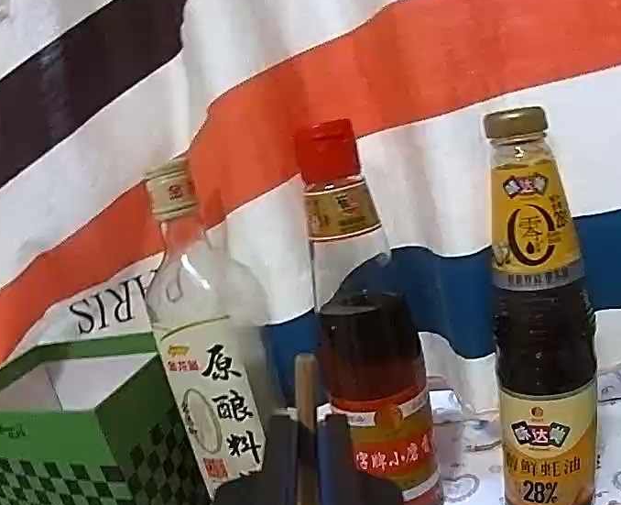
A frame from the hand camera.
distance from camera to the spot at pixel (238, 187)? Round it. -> Approximately 34 centimeters.
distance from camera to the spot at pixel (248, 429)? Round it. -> Approximately 34 centimeters.
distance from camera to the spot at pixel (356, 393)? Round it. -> Approximately 32 centimeters.
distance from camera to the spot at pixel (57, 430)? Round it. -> Approximately 32 centimeters.
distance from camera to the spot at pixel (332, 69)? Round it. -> Approximately 33 centimeters.
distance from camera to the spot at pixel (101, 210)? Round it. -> Approximately 40 centimeters.
